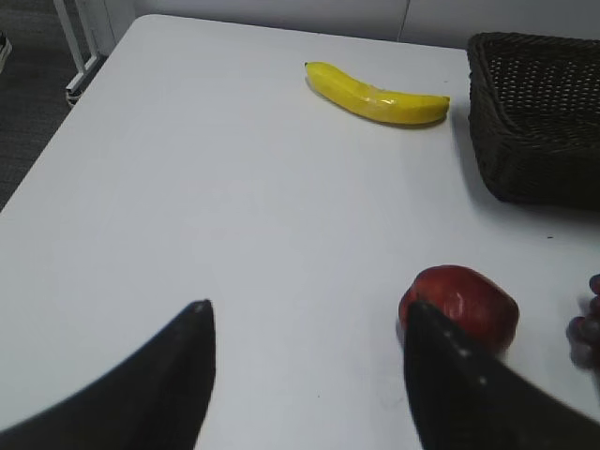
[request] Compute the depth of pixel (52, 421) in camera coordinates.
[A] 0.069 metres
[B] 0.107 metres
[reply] [A] 0.069 metres
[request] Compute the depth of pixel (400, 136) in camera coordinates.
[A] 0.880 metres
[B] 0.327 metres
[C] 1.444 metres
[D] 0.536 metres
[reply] [D] 0.536 metres
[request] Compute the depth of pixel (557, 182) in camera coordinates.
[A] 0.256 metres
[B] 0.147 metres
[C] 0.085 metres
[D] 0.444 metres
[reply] [D] 0.444 metres
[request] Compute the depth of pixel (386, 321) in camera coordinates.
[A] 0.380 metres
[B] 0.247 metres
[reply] [A] 0.380 metres
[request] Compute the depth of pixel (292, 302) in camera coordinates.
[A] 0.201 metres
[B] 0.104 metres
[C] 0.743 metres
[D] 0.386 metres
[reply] [D] 0.386 metres
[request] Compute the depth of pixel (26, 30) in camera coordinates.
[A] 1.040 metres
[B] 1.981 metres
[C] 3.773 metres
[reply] [B] 1.981 metres
